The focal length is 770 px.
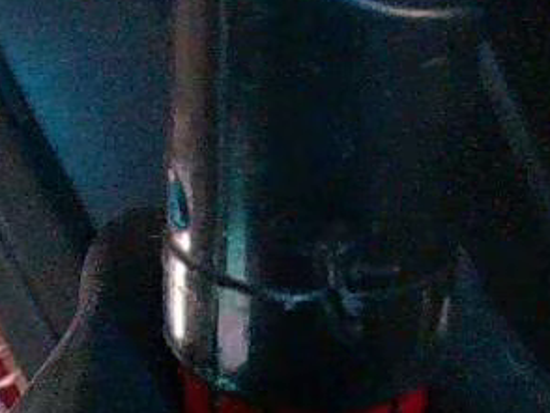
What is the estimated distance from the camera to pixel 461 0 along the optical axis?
2.22 inches

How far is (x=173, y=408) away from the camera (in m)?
0.061

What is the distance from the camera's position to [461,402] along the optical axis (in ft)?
0.201

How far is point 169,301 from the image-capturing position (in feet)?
0.201

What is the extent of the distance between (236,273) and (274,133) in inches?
0.42

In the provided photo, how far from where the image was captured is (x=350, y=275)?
5.5 centimetres

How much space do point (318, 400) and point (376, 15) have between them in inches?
1.11

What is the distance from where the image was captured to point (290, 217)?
54 millimetres

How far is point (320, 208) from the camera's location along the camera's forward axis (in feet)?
0.177

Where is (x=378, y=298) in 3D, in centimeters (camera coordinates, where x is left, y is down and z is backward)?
(-0.7, 0.7, -5.6)

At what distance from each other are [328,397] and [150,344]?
0.017m

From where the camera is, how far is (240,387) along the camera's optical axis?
2.28 inches

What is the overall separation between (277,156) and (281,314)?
12 millimetres

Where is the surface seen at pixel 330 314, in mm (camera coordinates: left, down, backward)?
(-4, 8, -56)

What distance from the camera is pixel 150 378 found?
61 mm

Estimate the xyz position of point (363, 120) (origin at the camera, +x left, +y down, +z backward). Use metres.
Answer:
(-0.006, -0.006, -0.054)

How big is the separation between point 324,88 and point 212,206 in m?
0.012
